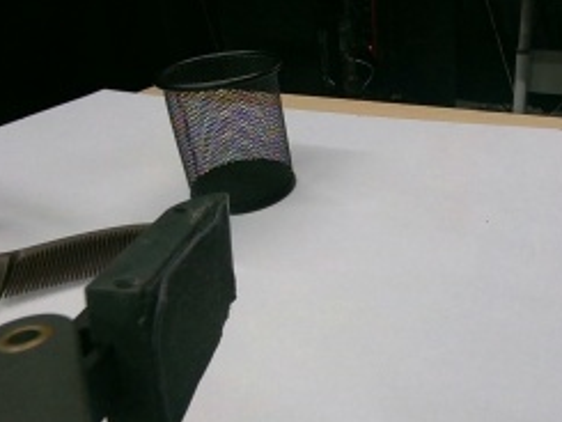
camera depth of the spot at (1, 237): 39.9 cm.
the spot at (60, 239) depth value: 36.7 cm.
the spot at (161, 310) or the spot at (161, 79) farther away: The spot at (161, 79).
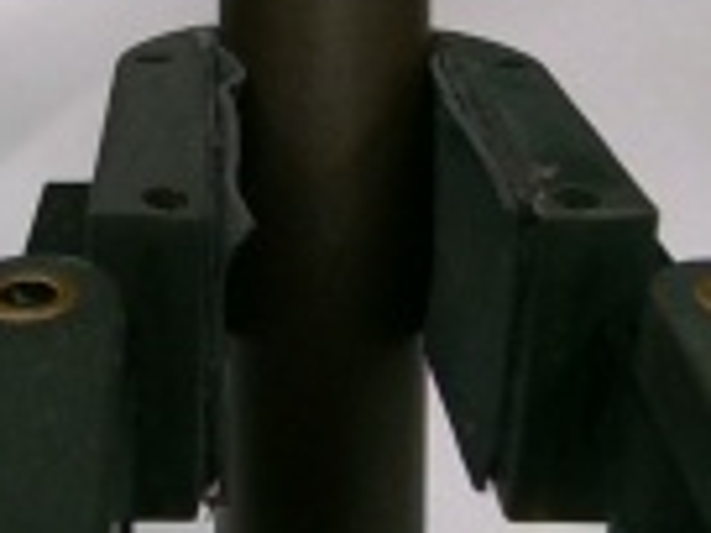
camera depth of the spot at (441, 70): 9.1 cm.
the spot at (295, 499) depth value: 9.1 cm.
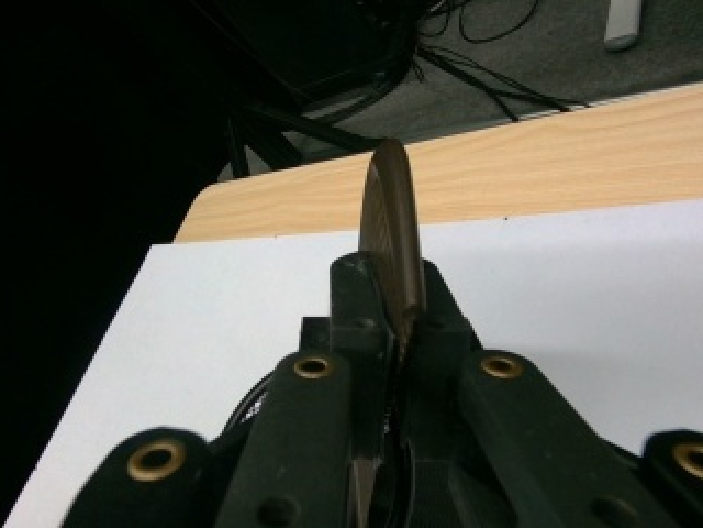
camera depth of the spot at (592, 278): 24.3 cm.
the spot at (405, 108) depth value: 150.0 cm.
